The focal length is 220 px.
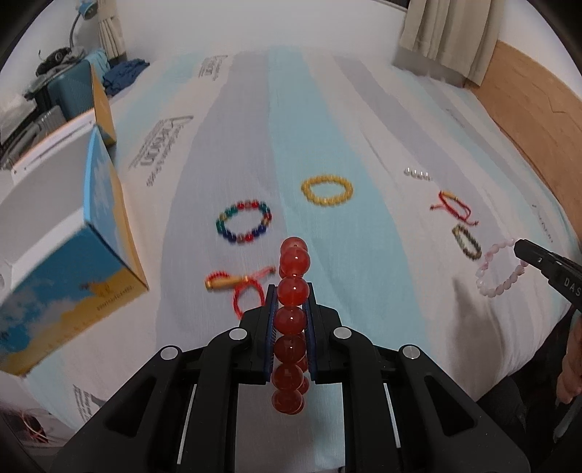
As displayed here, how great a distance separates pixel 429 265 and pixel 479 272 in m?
0.11

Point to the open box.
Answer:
(84, 226)

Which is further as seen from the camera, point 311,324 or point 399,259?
point 399,259

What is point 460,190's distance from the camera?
348 mm

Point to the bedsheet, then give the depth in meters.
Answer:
(363, 127), 0.445 meters

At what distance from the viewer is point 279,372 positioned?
0.313 ft

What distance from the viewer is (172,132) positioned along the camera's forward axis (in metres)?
0.39

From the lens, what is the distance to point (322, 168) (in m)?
0.33

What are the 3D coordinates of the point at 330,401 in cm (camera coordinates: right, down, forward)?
(3.8, 15.0, 16.5)

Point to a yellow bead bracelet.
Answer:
(326, 191)

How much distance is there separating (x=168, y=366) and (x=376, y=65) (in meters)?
1.25

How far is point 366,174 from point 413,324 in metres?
0.24

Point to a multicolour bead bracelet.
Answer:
[244, 226]

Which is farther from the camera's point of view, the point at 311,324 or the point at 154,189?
the point at 154,189

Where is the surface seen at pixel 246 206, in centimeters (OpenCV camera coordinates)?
(-5.4, -4.0, 27.4)

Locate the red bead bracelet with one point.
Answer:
[291, 320]

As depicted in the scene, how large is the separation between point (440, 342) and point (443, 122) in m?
0.76

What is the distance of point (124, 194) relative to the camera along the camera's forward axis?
28.0 cm

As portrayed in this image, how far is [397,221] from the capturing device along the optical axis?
0.928 ft

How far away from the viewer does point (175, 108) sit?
467mm

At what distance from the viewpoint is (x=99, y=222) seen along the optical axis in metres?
0.13

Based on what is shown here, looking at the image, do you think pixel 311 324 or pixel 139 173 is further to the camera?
pixel 139 173
